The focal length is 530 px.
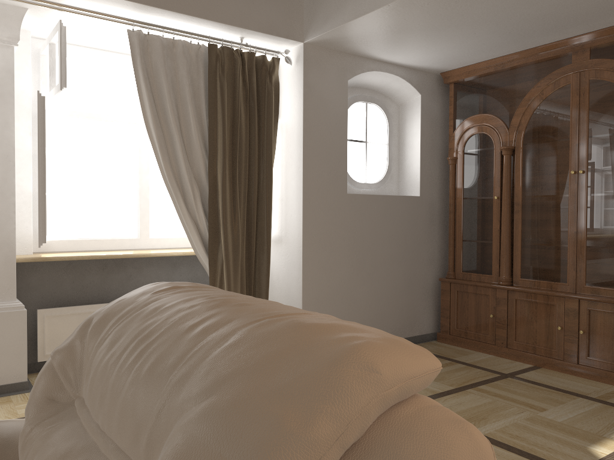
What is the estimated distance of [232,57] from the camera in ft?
11.7

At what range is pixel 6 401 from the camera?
3.05 metres

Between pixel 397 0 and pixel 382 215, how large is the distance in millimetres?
1708

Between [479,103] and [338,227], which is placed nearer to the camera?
[338,227]

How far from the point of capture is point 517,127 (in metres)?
4.00

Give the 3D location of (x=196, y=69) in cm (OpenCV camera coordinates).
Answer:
(-72, -106, 350)

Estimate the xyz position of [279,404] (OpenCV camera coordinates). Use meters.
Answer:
(-0.04, 0.23, 0.69)

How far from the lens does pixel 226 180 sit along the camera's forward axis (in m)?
3.47

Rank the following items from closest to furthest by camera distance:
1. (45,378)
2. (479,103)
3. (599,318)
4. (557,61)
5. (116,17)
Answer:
(45,378) → (116,17) → (599,318) → (557,61) → (479,103)

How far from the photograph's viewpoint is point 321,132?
3876 millimetres

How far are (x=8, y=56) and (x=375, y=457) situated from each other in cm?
337

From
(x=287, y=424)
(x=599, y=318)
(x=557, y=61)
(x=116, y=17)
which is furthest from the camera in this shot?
(x=557, y=61)

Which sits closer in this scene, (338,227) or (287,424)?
(287,424)

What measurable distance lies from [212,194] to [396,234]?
5.31 feet

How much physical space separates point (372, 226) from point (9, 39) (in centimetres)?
274

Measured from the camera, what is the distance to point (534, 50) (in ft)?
12.6

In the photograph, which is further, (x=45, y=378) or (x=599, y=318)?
(x=599, y=318)

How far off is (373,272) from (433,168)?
1.11 metres

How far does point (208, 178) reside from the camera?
11.5 ft

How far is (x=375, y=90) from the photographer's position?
4.50 meters

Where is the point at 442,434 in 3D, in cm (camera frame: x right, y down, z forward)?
(18, 28, 72)

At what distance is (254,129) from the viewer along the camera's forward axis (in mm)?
3669

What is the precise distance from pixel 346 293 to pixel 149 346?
313 cm
